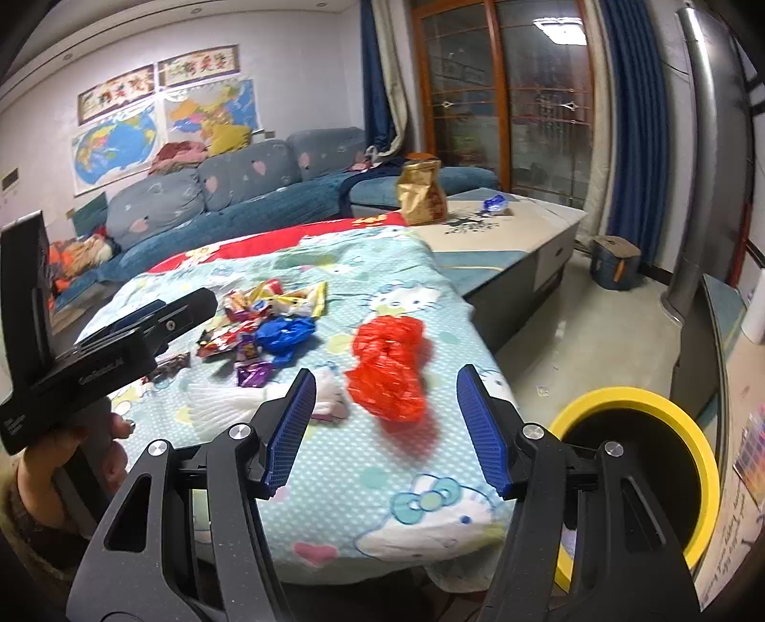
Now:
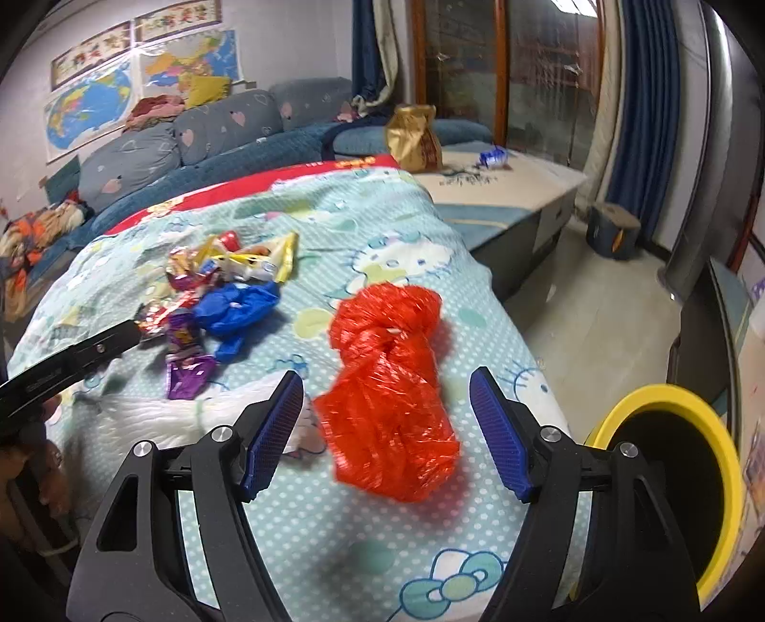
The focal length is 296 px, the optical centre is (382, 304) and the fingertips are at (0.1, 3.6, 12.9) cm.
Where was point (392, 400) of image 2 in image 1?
[387, 376]
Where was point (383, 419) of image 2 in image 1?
[382, 385]
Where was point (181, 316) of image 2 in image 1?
[245, 337]
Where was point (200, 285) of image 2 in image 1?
[257, 317]
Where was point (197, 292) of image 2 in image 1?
[255, 322]
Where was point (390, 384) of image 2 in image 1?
[386, 368]
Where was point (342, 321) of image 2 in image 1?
[359, 337]
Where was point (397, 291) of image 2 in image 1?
[394, 319]
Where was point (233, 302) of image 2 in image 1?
[283, 329]
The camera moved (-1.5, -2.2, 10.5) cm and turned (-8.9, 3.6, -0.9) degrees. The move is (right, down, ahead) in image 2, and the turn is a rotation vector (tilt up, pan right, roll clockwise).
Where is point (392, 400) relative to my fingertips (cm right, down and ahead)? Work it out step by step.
Match in image 1: (387, 376)
Lens distortion: small
Without the rotation = (387, 376) rotated by (8.9, -3.6, 0.9) degrees = (368, 329)
Shift in y = 329 - 400 = -71 px
Pixels from centre = 329 - 304 = 25 px
Depth = (focal length * move down - pixels from centre * move ahead) / shift = (296 * (-2.2) - 25 * 10.5) / (-71) = (-651.2 - 262.5) / (-71) = -913.7 / (-71) = 12.9 cm
Right of the camera ≈ 0.5 cm
Down from the camera ≈ 4.4 cm
From the fingertips = (right, down, depth) - fingertips = (0.5, 4.4, 12.9) - (0.1, 3.6, 12.9) = (0.4, 0.8, 0.0) cm
If I closed now, would that point be between the fingertips? yes
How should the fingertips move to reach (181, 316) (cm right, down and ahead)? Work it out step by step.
Match in image 1: (245, 337)
Lens distortion: too large to triangulate
Depth ≈ 18.3 cm
Right of the camera ≈ -14.9 cm
Down from the camera ≈ 0.9 cm
From the fingertips = (right, down, depth) - fingertips = (-14.9, 0.9, 18.3) - (0.1, 3.6, 12.9) = (-15.0, -2.7, 5.4) cm
If I closed now, would that point be between the fingertips? no
